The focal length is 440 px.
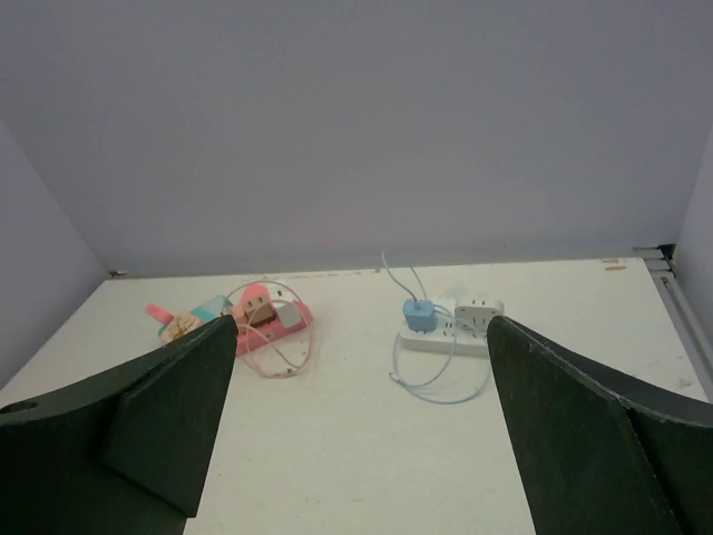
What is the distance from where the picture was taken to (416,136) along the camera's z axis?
2.218 ft

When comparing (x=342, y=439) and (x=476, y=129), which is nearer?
(x=342, y=439)

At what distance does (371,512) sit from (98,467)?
1.565ft

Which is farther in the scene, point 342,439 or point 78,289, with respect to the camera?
point 78,289

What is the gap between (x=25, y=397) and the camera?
750 mm

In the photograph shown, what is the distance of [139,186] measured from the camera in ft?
2.790

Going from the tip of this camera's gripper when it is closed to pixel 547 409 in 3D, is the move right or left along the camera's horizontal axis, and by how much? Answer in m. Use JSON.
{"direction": "right", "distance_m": 0.044}

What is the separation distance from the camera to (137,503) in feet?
0.282

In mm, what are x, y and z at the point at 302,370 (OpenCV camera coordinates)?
(-96, 146, 669)

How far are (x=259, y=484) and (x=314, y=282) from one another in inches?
15.03

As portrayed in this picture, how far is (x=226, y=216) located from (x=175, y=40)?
12.41 inches

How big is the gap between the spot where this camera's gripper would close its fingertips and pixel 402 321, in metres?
0.564

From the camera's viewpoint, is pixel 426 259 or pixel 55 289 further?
pixel 55 289

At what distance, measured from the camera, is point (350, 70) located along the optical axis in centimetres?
63.0

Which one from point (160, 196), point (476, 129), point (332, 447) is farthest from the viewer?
point (160, 196)

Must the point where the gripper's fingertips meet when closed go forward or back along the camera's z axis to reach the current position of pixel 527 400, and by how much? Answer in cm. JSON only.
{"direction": "back", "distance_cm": 3.5}

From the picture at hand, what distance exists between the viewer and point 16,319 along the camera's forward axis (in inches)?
33.13

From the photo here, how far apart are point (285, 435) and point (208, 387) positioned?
502 millimetres

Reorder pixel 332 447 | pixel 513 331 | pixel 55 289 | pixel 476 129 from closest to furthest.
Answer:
pixel 513 331 → pixel 332 447 → pixel 476 129 → pixel 55 289

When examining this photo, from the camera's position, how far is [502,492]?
0.474 metres

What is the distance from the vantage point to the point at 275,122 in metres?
0.705

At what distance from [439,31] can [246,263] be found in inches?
22.76

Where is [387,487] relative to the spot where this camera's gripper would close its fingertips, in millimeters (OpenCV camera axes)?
(26, 228, 355)

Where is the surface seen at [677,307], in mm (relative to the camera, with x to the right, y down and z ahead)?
(448, 47, 621)

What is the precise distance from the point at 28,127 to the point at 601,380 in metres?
1.038

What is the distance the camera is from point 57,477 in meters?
0.064

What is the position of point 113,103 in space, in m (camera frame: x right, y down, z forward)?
(-0.431, -0.293, 0.741)
